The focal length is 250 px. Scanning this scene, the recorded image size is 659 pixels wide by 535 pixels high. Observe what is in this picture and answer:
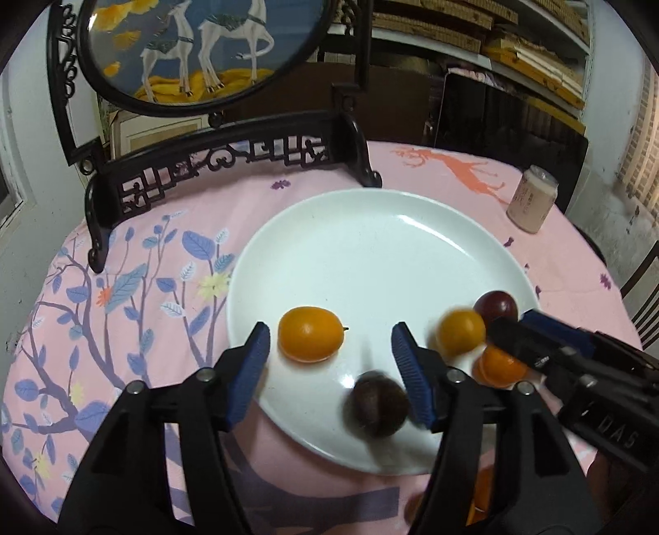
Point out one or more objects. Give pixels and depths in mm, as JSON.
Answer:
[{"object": "dark passion fruit", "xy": [377, 408], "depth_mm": 120}, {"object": "pale drink can", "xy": [531, 198], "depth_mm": 268}, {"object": "black carved stand", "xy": [214, 165], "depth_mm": 287}, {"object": "small orange", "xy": [311, 340], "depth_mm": 139}, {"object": "white plate", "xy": [371, 239], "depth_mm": 247}]

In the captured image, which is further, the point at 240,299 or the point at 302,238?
the point at 302,238

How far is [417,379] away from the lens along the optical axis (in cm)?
7.8

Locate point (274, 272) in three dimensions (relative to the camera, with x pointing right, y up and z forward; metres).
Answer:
(-0.044, -0.009, 0.202)

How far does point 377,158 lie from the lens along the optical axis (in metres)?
0.41

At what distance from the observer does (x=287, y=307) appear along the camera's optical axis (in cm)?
19.0

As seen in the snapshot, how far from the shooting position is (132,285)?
0.647 feet

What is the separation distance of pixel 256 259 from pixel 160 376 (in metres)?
0.12

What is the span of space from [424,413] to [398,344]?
0.04 m

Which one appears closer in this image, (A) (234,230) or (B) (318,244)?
(B) (318,244)

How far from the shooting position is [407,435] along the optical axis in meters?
0.12

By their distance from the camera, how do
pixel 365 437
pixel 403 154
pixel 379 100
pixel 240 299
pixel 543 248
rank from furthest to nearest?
pixel 379 100
pixel 403 154
pixel 543 248
pixel 240 299
pixel 365 437

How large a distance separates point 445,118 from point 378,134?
29.3 cm

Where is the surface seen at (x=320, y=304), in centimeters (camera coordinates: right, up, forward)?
(-0.7, -3.4, 19.8)

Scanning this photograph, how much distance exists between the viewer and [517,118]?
0.77 meters

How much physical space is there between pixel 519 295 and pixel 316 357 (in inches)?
7.50

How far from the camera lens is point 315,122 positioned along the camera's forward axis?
0.30 m

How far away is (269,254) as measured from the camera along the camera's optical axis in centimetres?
20.4
